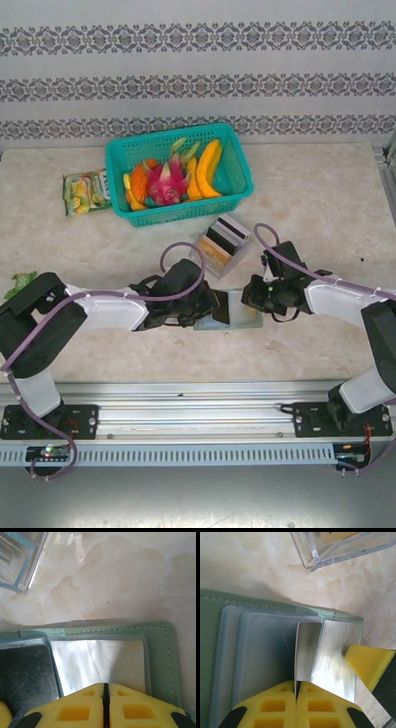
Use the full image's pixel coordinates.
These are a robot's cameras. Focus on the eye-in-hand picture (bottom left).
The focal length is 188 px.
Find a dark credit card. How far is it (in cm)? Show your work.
Location: (11, 677)
Edges: (9, 649), (18, 717)
Apparent size = sqrt((18 - 9)^2 + (717 - 649)^2) = 69 px
Real size ≈ 4.5 cm
Distance = focal length * real size / apparent size = 188 * 4.5 / 69 = 12.3 cm
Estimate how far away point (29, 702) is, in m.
0.119
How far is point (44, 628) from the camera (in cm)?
12.0
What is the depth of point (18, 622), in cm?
13.3
